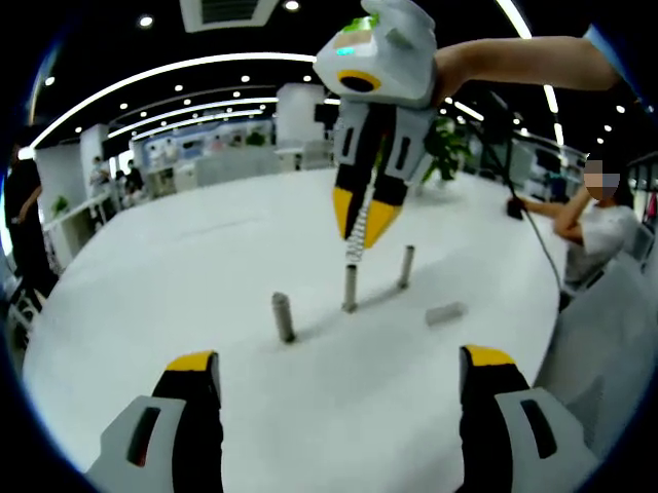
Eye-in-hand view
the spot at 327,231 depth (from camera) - 16.8 in
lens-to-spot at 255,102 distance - 180.3 in
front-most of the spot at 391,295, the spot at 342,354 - the spot at 342,354
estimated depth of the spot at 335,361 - 7.2 in
